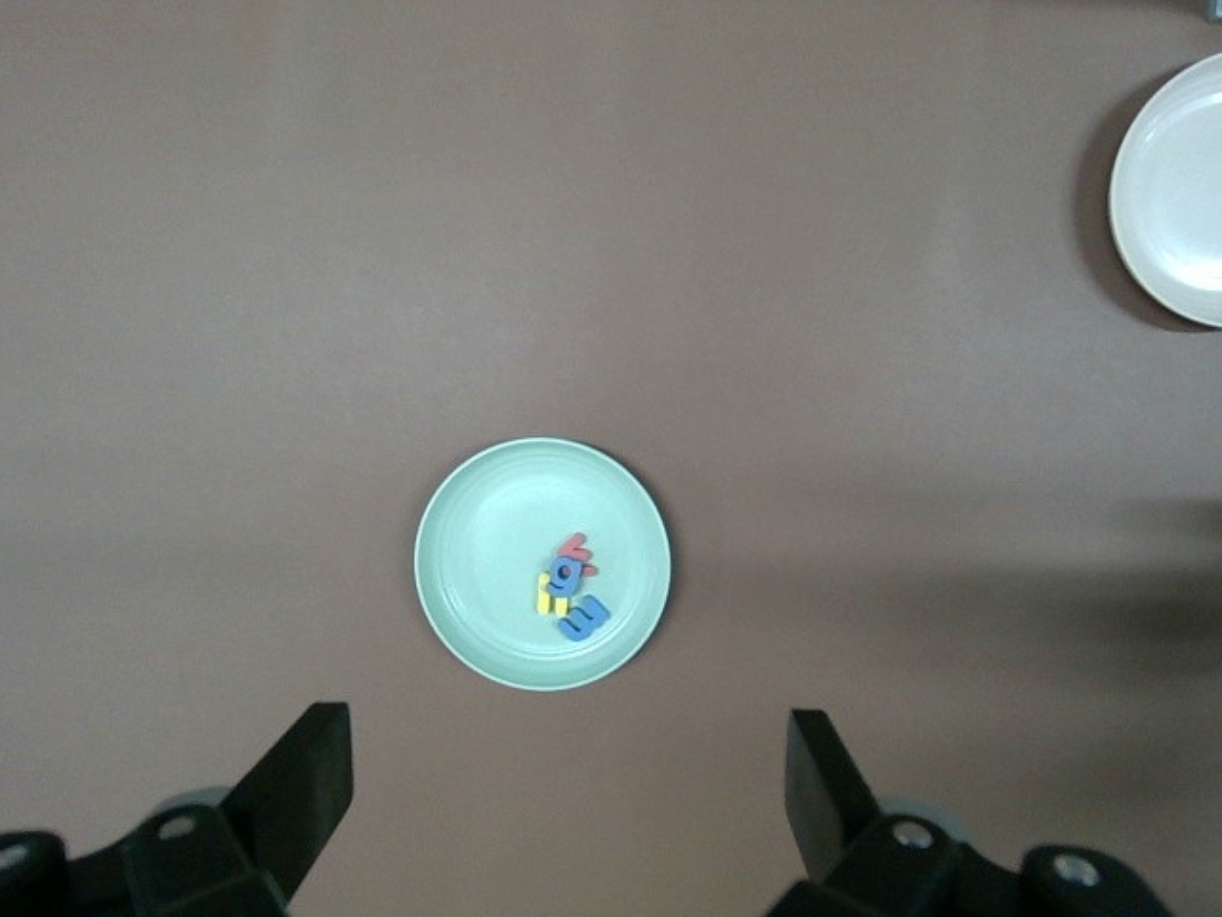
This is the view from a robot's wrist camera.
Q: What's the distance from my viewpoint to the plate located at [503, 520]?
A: 59.5 cm
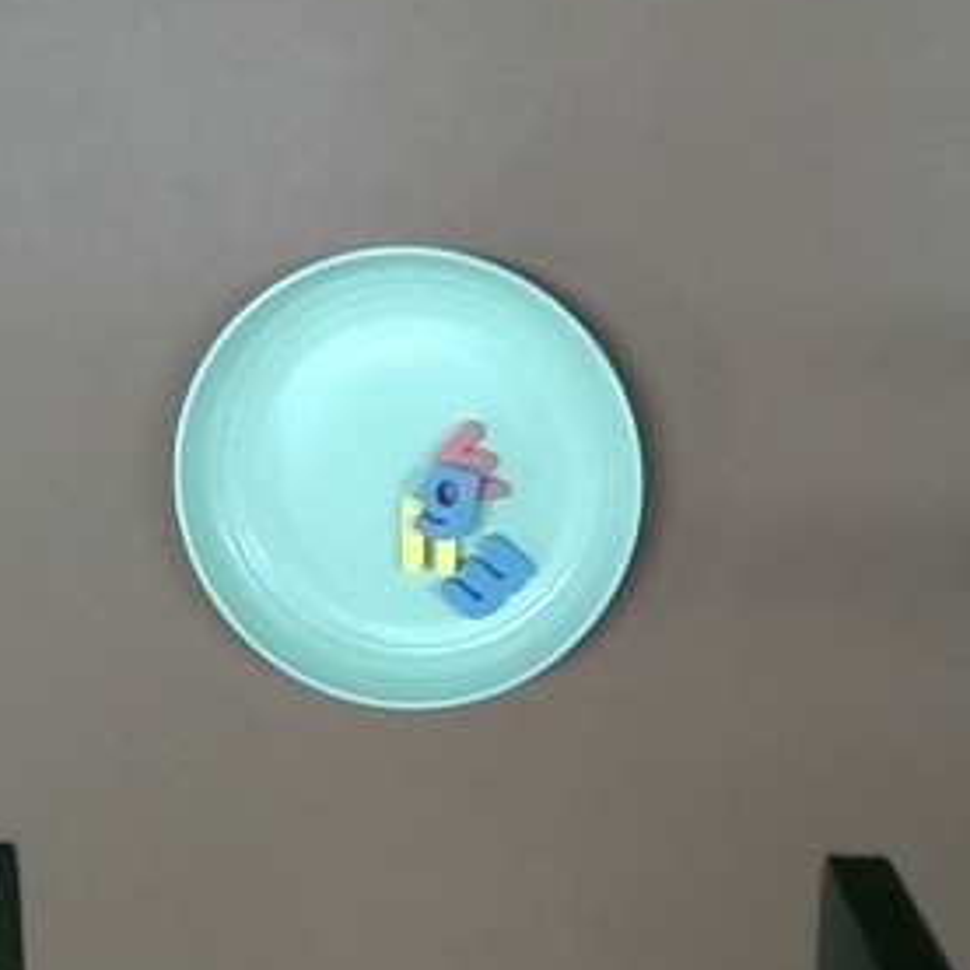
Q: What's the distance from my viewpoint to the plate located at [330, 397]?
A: 59.4 cm
